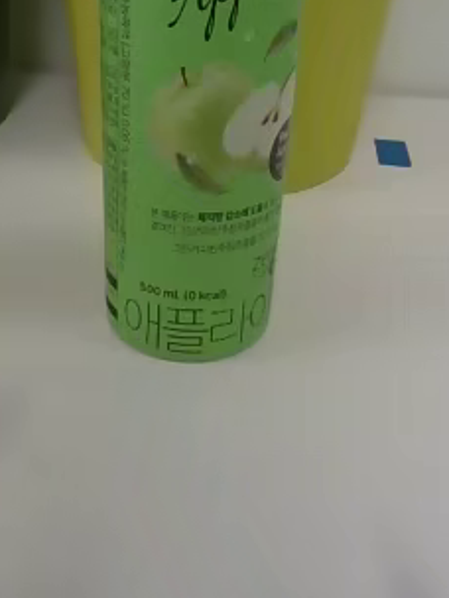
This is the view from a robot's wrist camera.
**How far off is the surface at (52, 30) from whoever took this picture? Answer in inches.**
20.0 in

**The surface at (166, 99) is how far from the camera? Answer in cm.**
22.4 cm

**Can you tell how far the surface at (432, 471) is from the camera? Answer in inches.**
9.7 in

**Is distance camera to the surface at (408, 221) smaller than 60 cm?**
Yes

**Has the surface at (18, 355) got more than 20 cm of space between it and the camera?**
Yes

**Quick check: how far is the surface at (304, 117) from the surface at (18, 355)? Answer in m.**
0.184 m

